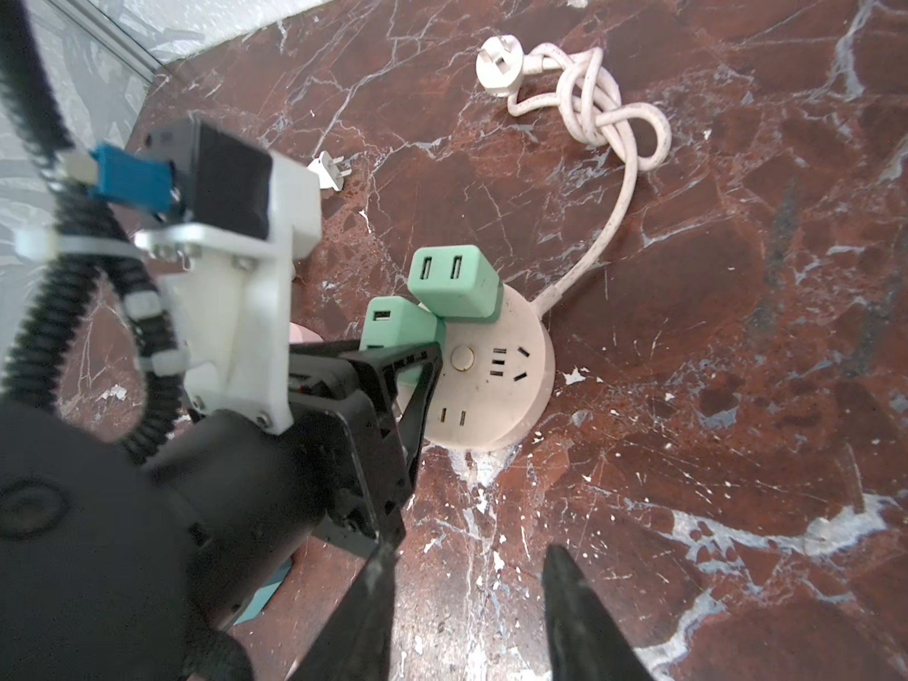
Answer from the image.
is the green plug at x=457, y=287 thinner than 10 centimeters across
yes

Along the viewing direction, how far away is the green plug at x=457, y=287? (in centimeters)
Around 19.6 centimeters.

